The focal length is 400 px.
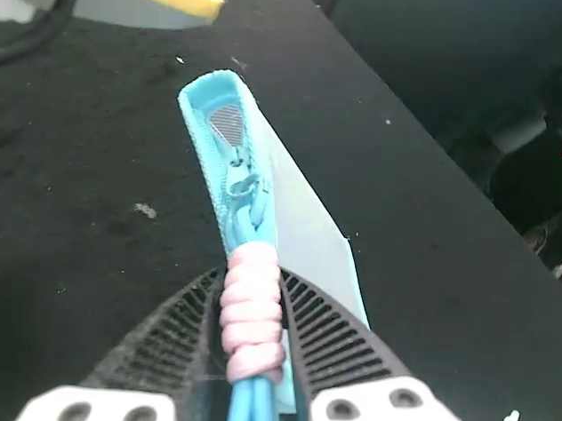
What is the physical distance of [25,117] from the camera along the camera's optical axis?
288 millimetres

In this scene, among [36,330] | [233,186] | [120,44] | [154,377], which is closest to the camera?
[154,377]

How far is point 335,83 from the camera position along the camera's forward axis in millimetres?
428

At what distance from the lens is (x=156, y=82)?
1.129ft

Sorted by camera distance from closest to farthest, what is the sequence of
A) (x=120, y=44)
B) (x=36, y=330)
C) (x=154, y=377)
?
(x=154, y=377)
(x=36, y=330)
(x=120, y=44)

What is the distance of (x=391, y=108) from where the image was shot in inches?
17.30

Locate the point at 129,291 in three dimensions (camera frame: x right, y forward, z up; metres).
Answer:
(-0.095, 0.253, -0.051)

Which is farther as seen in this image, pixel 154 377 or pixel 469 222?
pixel 469 222

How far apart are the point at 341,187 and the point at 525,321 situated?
201 mm

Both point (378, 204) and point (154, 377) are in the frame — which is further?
point (378, 204)

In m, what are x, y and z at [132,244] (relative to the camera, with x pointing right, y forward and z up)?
(-0.098, 0.268, -0.023)

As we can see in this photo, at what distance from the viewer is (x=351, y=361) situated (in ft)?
0.284

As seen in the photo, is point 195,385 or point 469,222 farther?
point 469,222

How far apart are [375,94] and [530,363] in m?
0.298

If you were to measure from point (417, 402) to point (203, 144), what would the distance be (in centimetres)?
11.4

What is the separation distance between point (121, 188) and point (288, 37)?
26.1 centimetres

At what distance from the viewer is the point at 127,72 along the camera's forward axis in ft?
1.111

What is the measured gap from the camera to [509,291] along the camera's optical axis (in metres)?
0.364

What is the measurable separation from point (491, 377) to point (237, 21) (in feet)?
1.327

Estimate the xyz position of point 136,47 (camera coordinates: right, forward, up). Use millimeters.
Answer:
(-127, 356, 143)

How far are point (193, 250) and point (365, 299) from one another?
135 millimetres

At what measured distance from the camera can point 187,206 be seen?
296mm

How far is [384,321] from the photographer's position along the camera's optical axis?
304 mm
